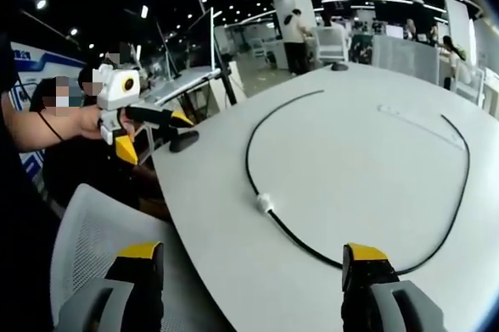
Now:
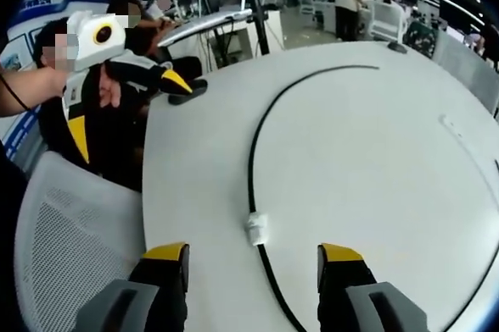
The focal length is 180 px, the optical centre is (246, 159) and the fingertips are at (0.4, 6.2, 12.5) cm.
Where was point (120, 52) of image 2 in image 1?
[137, 100]
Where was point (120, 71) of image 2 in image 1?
[137, 114]
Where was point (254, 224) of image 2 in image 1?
[261, 199]
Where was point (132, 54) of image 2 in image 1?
[144, 102]
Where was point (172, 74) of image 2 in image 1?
[180, 114]
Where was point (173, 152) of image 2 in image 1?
[187, 181]
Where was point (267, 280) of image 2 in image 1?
[280, 228]
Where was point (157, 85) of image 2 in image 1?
[168, 122]
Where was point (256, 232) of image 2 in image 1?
[265, 203]
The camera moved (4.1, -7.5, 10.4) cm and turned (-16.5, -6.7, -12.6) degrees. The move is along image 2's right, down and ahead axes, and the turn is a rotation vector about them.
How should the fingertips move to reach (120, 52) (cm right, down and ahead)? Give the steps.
Match in image 1: (137, 100)
Lens distortion: too large to triangulate
Depth ≈ 16.1 cm
Right of the camera ≈ -16.5 cm
Down from the camera ≈ -14.0 cm
From the fingertips = (right, down, depth) - fingertips = (-16.5, -14.0, 16.1) - (0.4, 6.2, 12.5) = (-16.9, -20.2, 3.6) cm
Between the fingers? no
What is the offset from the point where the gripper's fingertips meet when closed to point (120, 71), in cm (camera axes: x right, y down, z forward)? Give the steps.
Match in image 1: (137, 114)
Lens distortion: too large to triangulate
Depth ≈ 17.3 cm
Right of the camera ≈ -16.6 cm
Down from the camera ≈ -11.6 cm
From the fingertips = (right, down, depth) - fingertips = (-16.6, -11.6, 17.3) - (0.4, 6.2, 12.5) = (-17.0, -17.8, 4.8) cm
Between the fingers? no
